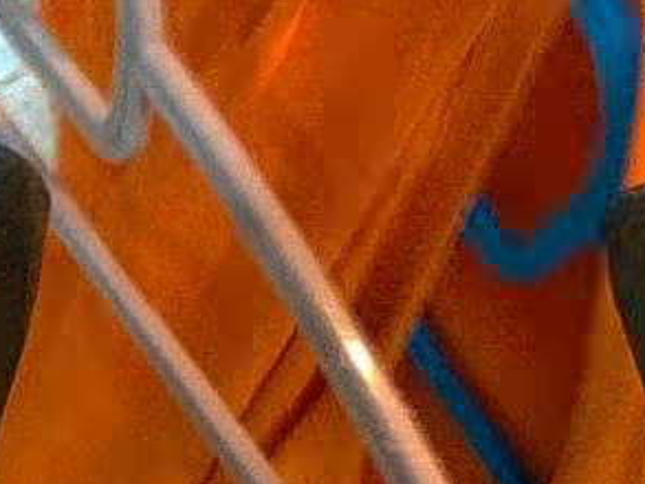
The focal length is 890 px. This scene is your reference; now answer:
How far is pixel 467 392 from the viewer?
0.683ft

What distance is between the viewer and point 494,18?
0.180 m

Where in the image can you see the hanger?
(210, 196)

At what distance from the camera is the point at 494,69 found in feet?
0.592

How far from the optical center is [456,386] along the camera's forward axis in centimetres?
20.9

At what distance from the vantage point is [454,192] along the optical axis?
0.191m

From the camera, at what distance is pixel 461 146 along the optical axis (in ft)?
0.617

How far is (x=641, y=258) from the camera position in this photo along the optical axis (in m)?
0.100

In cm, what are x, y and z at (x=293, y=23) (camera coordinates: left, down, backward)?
(0.7, -5.1, -20.7)

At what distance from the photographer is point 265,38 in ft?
0.686

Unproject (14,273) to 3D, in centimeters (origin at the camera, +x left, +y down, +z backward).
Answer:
(3.2, 0.3, -9.1)
